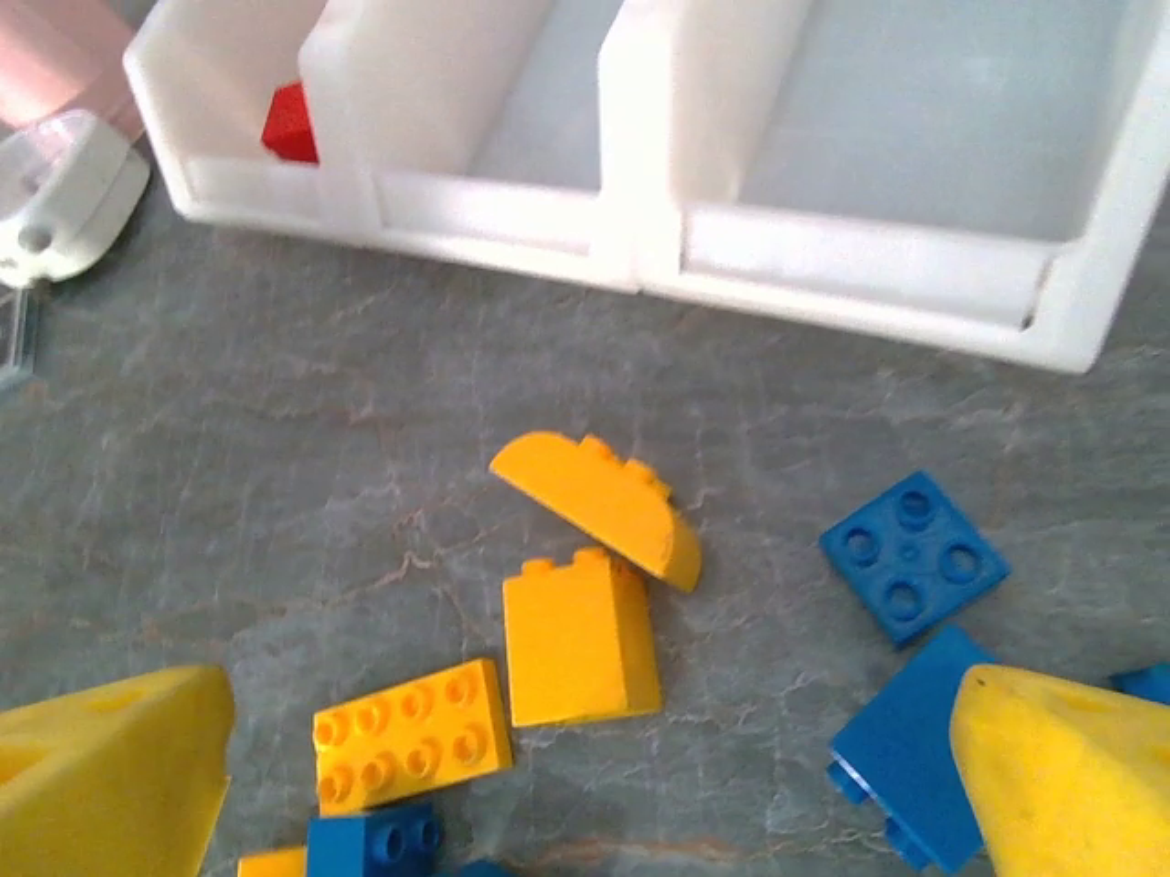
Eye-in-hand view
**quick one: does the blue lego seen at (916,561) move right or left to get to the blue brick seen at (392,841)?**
left

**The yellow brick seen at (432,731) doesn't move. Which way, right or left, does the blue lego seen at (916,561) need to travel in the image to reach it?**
left

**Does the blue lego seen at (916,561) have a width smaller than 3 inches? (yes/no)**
yes

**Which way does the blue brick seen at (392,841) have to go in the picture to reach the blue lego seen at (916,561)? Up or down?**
up

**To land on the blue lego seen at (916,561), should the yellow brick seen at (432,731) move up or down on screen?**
up

